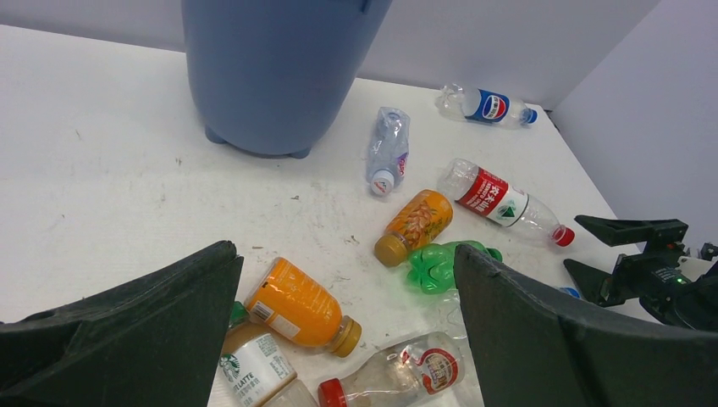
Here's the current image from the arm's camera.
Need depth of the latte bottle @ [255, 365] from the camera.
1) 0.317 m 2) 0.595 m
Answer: 1
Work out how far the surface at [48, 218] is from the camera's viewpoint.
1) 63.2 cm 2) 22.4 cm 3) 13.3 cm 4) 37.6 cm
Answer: 4
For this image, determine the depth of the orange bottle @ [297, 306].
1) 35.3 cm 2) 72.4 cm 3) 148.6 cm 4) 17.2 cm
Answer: 1
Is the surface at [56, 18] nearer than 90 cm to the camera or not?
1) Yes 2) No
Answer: 1
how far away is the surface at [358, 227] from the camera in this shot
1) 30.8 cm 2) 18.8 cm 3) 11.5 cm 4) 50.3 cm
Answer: 4
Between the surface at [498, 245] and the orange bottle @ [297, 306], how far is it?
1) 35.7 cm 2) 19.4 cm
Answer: 1
